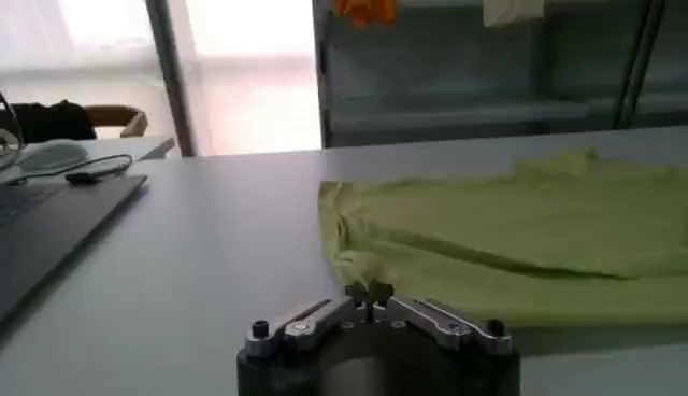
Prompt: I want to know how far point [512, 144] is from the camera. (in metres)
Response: About 0.622 metres.

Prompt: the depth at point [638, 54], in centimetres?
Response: I'd say 106.2 centimetres.

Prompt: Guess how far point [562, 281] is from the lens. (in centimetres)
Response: Depth: 26.7 centimetres.

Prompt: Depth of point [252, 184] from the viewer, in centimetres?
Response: I'd estimate 50.4 centimetres.

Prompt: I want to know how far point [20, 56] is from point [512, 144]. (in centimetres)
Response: 208.1 centimetres

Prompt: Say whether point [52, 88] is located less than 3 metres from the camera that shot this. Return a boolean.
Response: true

